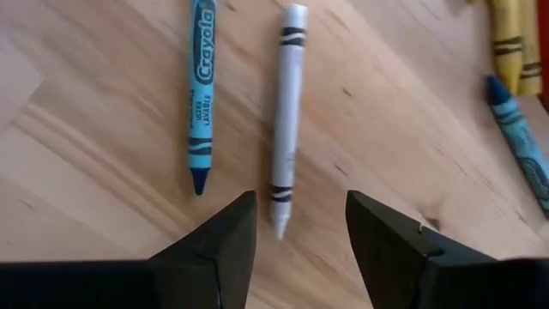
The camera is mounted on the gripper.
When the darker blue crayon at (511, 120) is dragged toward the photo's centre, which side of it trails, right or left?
right
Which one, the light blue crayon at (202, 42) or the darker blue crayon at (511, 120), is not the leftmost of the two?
the darker blue crayon
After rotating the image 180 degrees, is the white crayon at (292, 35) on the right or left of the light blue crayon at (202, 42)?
left
